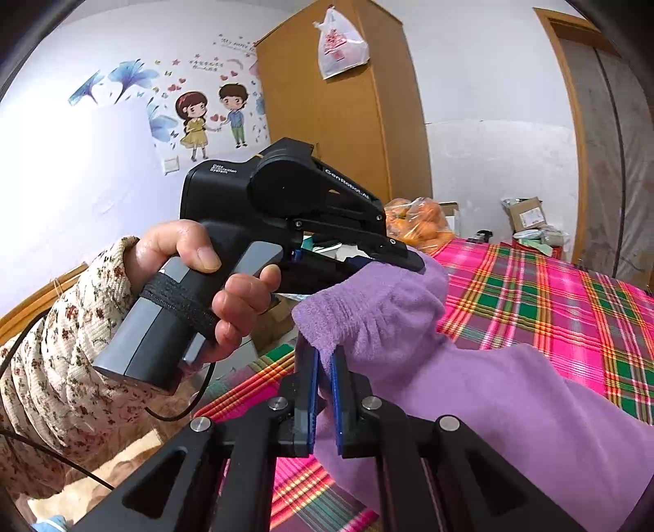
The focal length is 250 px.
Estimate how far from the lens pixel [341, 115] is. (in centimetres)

99.7 cm.

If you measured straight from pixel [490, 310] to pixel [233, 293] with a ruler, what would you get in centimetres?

37.5 cm.

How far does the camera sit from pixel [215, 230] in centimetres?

14.0 cm.

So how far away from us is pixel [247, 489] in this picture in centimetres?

4.2 cm.

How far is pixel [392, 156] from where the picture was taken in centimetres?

100.0 cm.

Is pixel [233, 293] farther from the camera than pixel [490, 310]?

No.

